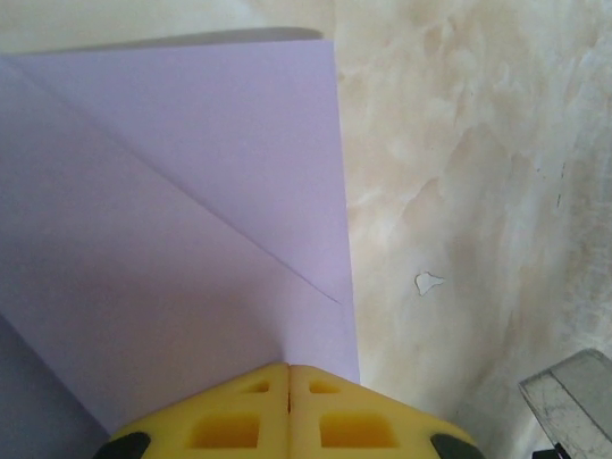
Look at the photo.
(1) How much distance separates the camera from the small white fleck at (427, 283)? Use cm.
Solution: 13 cm
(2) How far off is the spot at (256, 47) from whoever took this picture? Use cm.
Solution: 8 cm
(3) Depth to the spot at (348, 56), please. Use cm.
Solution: 10 cm
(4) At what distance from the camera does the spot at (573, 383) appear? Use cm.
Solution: 12 cm
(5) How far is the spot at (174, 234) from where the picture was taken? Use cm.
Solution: 7 cm
